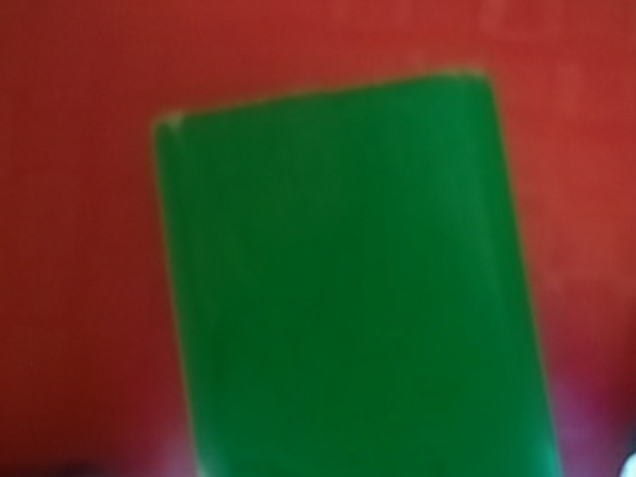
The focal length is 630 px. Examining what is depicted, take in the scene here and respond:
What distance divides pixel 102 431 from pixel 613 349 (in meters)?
0.052

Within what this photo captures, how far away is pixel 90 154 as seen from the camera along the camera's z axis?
0.068m

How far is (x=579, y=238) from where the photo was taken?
0.062m

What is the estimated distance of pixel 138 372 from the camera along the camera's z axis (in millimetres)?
65

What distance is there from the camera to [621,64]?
0.208 ft

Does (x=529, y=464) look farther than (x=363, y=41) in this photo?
No

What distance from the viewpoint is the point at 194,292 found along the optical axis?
51 millimetres

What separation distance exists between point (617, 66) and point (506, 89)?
0.012 metres

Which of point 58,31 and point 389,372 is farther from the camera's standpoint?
point 58,31

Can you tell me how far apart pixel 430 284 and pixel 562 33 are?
0.111ft

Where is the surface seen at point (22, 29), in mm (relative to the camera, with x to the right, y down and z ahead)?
(-32, -22, 70)

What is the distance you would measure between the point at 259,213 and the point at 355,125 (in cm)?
1.0

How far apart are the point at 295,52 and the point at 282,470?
4.2 cm

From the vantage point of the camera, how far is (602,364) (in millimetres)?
60

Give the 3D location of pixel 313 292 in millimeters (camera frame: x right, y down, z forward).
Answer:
(0, 4, 50)

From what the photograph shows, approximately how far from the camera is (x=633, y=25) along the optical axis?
6.4 centimetres

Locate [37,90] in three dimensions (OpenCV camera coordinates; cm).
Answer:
(-3.0, -1.6, 6.9)

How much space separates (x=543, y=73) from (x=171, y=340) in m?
0.047

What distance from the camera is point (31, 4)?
0.070m

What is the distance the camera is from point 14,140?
69 millimetres
